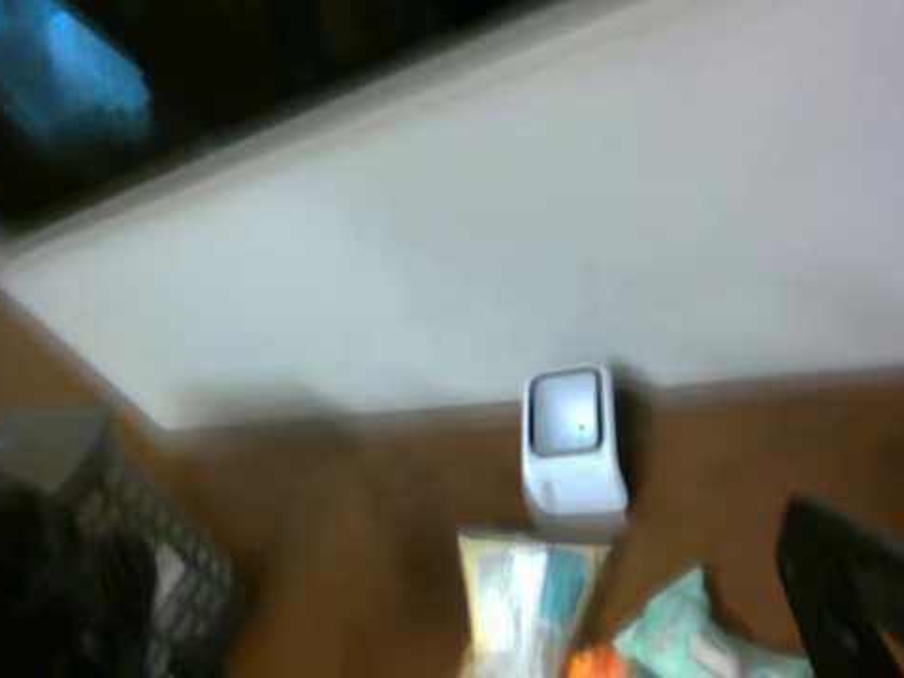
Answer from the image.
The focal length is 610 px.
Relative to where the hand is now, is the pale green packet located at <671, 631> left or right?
Right, as far as I can tell.
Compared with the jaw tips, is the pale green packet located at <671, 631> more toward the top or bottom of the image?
The pale green packet located at <671, 631> is closer to the bottom edge than the jaw tips.
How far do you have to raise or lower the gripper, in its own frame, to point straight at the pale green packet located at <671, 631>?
Shift 29.3 centimetres down.
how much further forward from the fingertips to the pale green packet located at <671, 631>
23.0 centimetres forward.
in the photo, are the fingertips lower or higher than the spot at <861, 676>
In the photo, the fingertips appear higher than the spot at <861, 676>.
